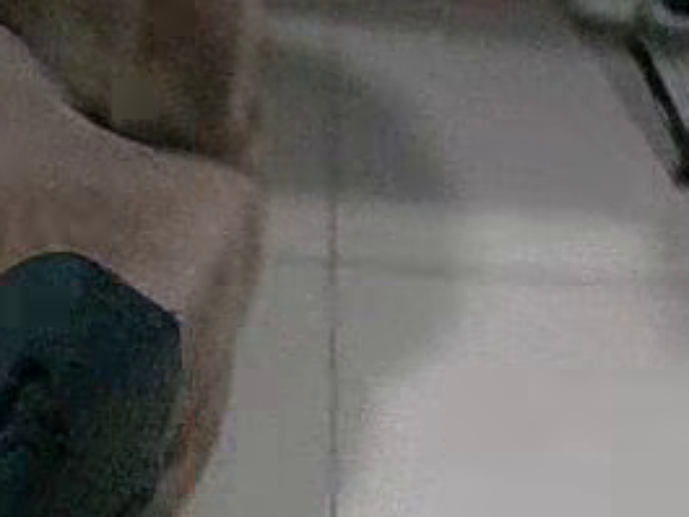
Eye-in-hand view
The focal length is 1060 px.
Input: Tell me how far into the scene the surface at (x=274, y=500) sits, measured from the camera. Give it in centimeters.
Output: 96.0
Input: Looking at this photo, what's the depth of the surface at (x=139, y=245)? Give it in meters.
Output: 0.671
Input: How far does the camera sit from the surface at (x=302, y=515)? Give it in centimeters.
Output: 95.0
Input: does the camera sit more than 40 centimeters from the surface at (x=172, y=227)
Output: Yes
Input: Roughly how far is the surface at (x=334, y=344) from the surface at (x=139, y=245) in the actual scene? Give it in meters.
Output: 0.451
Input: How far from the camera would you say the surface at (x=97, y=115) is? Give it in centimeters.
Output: 74.1
